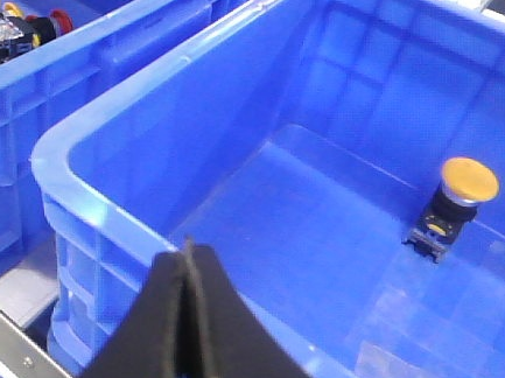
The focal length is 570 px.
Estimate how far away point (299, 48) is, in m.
0.47
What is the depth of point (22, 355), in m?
0.34
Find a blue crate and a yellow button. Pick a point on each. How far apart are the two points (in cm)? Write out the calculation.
Blue crate: at (287, 139), depth ≈ 52.4 cm
Yellow button: at (465, 176), depth ≈ 40.2 cm
Gap in the image plane ≈ 10.2 cm
Depth gap = 52.4 - 40.2 = 12.2 cm
Distance = sqrt(gap in the image plane^2 + depth gap^2) = sqrt(10.2^2 + 12.2^2) = 15.9 cm
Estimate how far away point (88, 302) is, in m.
0.28
